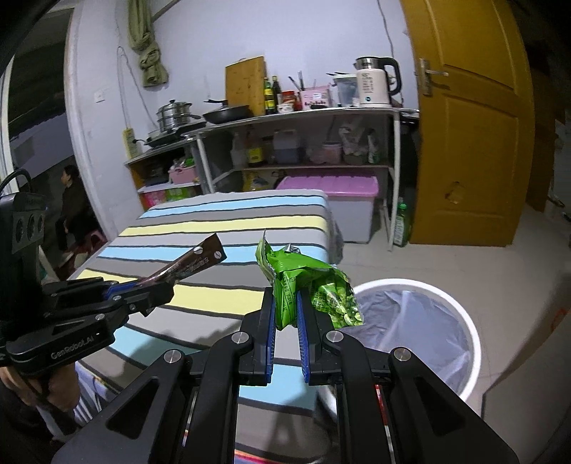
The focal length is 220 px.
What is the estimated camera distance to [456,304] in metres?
0.246

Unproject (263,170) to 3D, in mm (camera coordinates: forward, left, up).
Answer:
(1432, 140, 468)

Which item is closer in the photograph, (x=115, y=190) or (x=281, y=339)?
(x=281, y=339)

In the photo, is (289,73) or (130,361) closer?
(130,361)

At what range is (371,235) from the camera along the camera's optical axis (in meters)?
1.236

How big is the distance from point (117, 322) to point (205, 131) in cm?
118.1

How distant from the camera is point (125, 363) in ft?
0.644

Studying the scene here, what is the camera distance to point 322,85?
96.4 cm

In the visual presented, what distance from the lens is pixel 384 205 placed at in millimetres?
1349

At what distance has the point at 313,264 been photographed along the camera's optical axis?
0.413 feet

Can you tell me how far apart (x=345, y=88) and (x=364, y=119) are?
0.688ft

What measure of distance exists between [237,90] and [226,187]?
67.7cm

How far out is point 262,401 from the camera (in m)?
0.164

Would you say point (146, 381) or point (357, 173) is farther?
point (357, 173)

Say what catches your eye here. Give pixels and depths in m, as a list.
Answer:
- crumpled green snack bag [303,282]: 0.120 m
- bin [410,321]: 0.313 m

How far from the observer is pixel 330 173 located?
1.252m

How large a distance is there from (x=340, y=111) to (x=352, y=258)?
0.722 meters

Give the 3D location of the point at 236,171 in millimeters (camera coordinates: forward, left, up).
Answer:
(1435, 329, 468)
